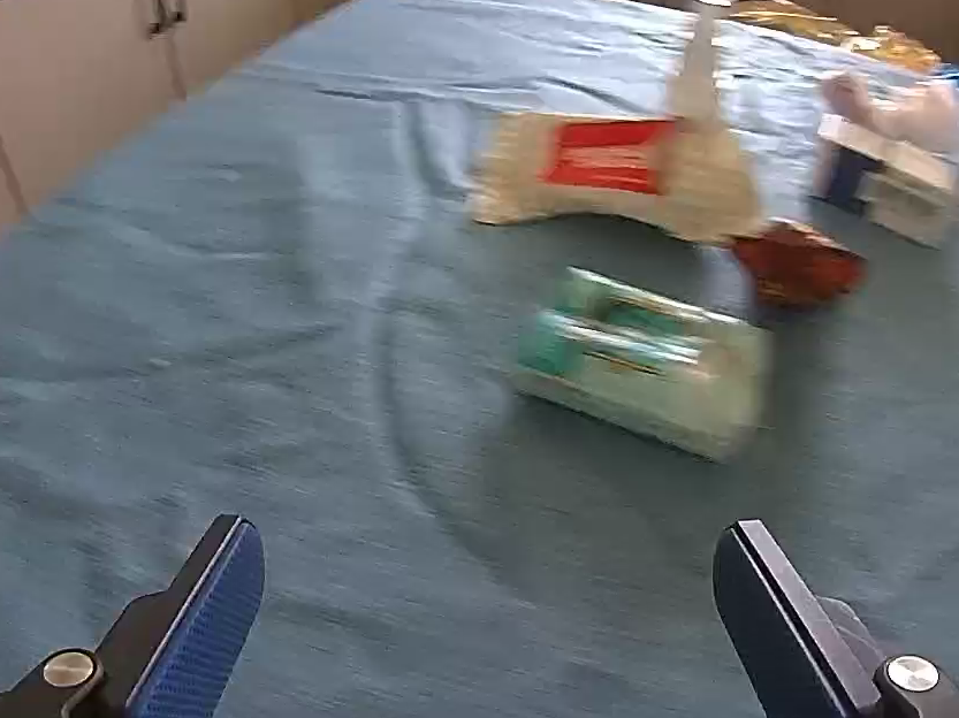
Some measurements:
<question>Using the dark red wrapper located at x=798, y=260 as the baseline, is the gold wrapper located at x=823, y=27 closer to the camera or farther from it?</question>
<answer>farther</answer>
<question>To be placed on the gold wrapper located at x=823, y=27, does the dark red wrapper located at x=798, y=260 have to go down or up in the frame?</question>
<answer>up</answer>
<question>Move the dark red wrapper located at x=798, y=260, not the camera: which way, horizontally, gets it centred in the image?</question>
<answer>left</answer>
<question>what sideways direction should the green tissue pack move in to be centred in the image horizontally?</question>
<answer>left</answer>
